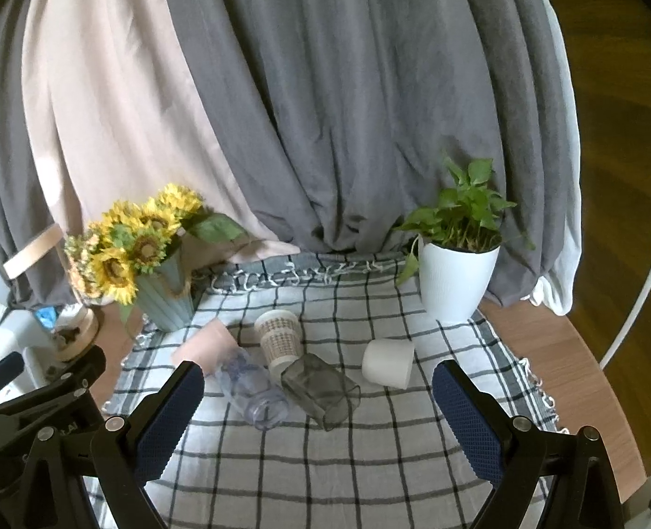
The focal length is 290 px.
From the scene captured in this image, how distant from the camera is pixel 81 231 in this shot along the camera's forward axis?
0.583 metres

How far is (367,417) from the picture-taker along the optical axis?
33.9 cm

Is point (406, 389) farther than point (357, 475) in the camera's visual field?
Yes

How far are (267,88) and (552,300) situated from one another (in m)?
0.680

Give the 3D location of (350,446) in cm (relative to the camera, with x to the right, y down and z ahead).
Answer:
(3.4, 22.7, 30.5)

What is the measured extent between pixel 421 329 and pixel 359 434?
0.706 ft

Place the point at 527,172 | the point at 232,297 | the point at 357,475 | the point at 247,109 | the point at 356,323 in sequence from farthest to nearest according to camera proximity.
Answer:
the point at 232,297 → the point at 356,323 → the point at 247,109 → the point at 527,172 → the point at 357,475

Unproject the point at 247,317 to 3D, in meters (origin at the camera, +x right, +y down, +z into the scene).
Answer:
(-0.153, 0.103, 0.537)

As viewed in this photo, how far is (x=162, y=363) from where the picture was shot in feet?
1.453

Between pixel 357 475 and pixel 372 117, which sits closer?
pixel 357 475

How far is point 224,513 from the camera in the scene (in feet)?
0.744

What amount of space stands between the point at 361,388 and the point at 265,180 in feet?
1.304

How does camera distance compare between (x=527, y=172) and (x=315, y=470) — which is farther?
(x=527, y=172)

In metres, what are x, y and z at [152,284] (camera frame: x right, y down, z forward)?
(-0.303, 0.031, 0.434)

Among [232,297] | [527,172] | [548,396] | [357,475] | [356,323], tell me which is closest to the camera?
[357,475]

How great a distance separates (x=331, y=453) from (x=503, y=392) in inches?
10.27

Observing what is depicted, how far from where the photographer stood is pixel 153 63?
369mm

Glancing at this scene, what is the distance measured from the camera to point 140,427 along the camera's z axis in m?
0.060

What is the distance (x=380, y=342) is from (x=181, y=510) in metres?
0.360

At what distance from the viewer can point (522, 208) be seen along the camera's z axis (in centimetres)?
39.7

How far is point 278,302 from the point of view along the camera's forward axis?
0.566 m

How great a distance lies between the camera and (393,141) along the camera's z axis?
0.496 m

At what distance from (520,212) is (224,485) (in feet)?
1.999
